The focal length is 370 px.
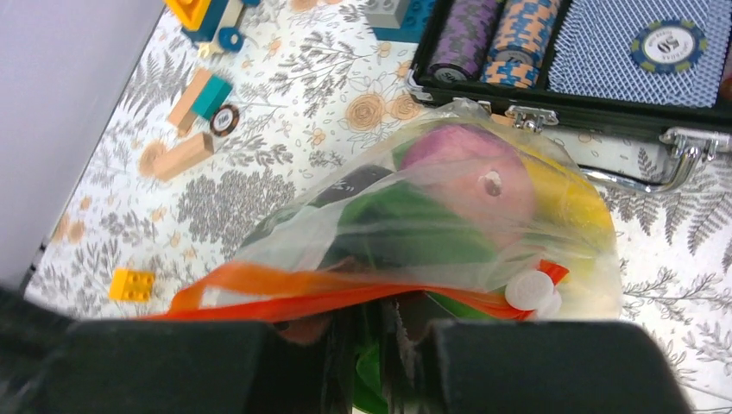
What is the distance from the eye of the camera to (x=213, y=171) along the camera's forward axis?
0.406m

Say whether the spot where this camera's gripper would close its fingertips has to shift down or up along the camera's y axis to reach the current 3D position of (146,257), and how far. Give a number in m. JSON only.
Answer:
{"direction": "down", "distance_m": 0.033}

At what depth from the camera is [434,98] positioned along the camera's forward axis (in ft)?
0.972

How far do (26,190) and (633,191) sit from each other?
28.19 inches

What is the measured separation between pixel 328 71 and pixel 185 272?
25.4 centimetres

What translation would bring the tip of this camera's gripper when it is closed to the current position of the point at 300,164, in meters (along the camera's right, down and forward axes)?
(-0.066, -0.064, 0.215)

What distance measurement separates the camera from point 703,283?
0.227 metres

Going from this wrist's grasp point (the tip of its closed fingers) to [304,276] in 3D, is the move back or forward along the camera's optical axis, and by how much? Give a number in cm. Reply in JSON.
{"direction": "back", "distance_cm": 6.7}

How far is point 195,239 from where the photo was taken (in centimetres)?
39.0

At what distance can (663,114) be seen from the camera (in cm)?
22.5

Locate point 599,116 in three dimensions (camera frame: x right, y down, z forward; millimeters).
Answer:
(149, -61, 241)

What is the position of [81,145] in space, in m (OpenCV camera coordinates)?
(-0.422, -0.097, 0.541)

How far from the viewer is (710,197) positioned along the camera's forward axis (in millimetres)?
237

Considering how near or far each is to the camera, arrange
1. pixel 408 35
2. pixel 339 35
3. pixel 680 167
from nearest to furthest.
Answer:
pixel 680 167 → pixel 408 35 → pixel 339 35

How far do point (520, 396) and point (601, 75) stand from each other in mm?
292

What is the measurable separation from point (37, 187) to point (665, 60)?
0.732 m

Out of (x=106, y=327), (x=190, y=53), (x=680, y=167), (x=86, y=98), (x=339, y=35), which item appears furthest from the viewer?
(x=86, y=98)

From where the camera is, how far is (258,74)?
1.379 feet

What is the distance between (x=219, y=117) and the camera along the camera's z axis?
0.421 metres

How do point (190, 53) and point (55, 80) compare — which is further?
point (55, 80)

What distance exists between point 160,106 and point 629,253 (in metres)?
0.521

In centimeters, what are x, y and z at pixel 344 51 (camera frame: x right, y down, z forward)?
(-2.5, -16.4, 38.2)

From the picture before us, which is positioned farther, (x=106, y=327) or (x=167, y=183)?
(x=167, y=183)

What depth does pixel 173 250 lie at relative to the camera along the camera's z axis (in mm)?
397

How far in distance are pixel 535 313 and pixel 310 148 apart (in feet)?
0.937

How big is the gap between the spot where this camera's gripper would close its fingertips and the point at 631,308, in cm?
19.6

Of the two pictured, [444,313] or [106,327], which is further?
[444,313]
